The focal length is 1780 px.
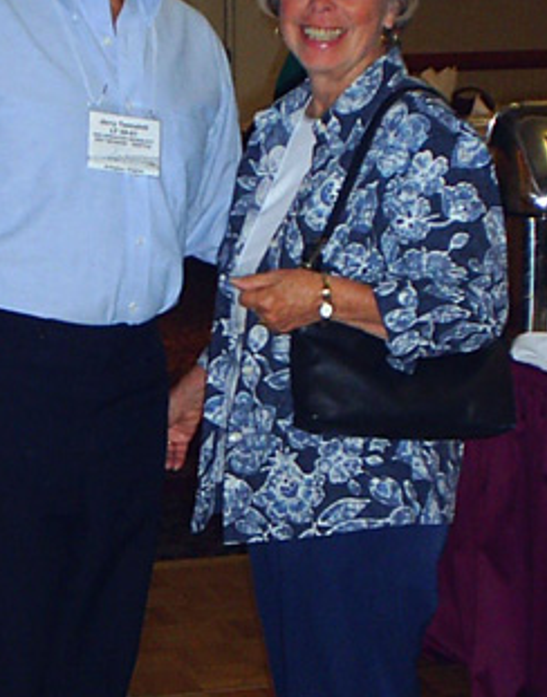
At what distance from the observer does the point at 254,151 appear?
2054mm

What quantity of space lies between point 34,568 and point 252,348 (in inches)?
14.6

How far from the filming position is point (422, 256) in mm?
1836

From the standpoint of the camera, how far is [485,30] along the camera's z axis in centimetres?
1137

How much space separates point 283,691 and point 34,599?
12.1 inches

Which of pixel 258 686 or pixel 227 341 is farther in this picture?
pixel 258 686

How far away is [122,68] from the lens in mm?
2042

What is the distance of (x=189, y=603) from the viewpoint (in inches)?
151

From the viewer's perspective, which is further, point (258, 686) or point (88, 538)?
point (258, 686)

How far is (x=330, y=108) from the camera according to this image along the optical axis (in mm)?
1919

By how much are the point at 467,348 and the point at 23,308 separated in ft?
1.62

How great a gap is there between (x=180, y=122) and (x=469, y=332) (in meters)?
0.47

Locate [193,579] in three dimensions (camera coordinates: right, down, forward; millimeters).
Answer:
(-180, 523, 4023)

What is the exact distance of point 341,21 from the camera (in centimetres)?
189

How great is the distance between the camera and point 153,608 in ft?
12.5

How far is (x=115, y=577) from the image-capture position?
2143 mm

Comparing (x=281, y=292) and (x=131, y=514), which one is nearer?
(x=281, y=292)

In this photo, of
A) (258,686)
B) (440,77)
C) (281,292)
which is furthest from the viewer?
(440,77)

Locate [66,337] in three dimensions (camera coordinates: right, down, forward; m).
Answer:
(-0.23, -0.01, 1.99)

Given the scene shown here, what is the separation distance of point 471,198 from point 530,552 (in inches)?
51.3

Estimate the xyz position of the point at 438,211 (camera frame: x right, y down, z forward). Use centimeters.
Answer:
(17, -14, 183)

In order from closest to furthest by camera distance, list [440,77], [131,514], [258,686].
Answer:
[131,514] < [258,686] < [440,77]

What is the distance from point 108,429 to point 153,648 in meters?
1.58
